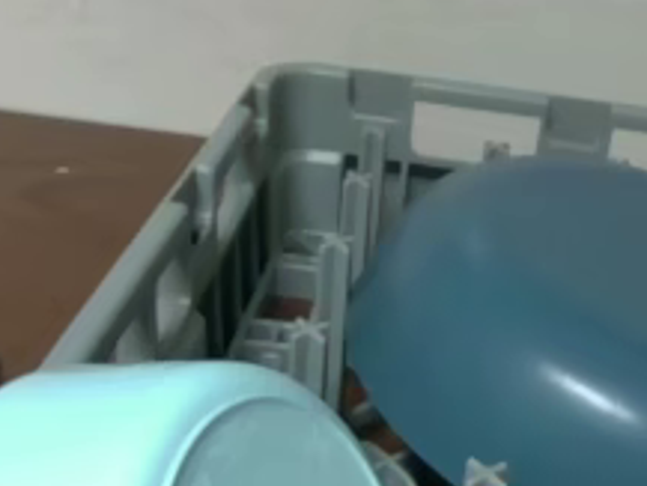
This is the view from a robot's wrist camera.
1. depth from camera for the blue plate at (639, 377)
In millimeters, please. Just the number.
253
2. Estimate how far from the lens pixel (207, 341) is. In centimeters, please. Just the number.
36.7
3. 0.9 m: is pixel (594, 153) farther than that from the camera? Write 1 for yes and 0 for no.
0
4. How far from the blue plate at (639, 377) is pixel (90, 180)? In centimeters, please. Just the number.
38.8
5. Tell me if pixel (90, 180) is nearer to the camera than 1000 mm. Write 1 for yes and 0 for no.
1
